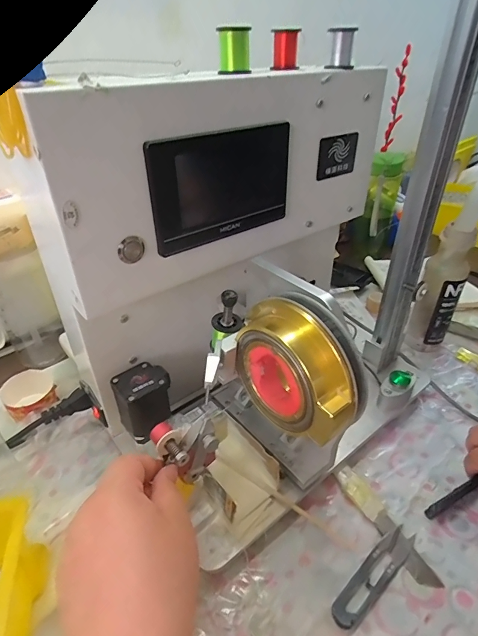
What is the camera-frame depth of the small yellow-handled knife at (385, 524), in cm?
35.8
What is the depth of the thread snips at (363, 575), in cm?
32.2
